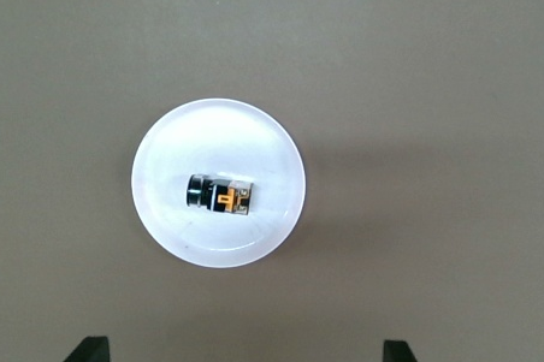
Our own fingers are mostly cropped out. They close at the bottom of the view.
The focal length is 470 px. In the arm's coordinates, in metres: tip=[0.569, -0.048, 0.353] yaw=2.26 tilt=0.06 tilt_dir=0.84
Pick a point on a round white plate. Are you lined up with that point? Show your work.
Round white plate: pixel (214, 137)
Where the gripper would land: (264, 179)
Error right in the picture ≈ -0.053 m
Error up in the picture ≈ 0.046 m
Picture right, in the arm's axes = (cos(yaw), sin(yaw)) = (cos(2.26), sin(2.26)) = (-0.636, 0.772)
Picture up, in the arm's axes = (-sin(yaw), cos(yaw)) = (-0.772, -0.636)
Move = error right × picture right + error up × picture up = -0.053 × (-0.636, 0.772) + 0.046 × (-0.772, -0.636) = (-0.002, -0.070) m
Target = tip + move = (0.569, -0.048) + (-0.002, -0.070) = (0.567, -0.118) m
Length of the move = √((-0.002)² + (-0.070)²) = 0.070 m
Lined up (within 0.02 m)? 0.070 ≥ 0.02, so no
